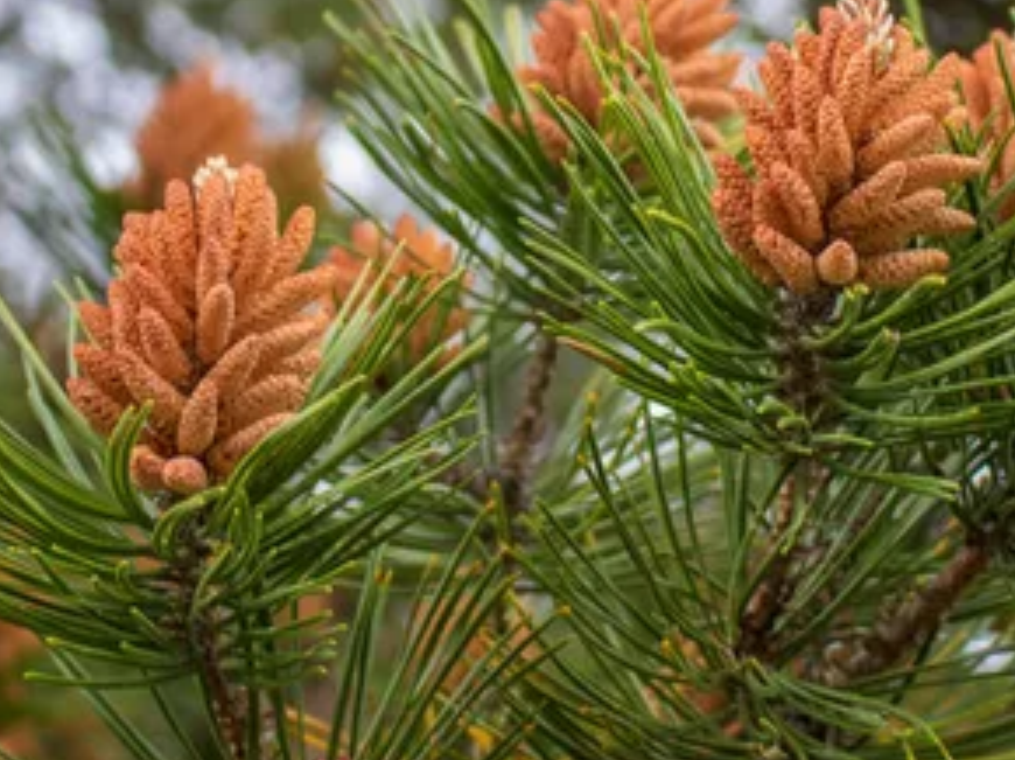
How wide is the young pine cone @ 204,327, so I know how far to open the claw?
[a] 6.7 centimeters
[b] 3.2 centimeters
[b] 3.2 centimeters

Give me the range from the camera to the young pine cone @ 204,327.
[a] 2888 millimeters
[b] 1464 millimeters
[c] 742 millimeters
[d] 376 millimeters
[d] 376 millimeters

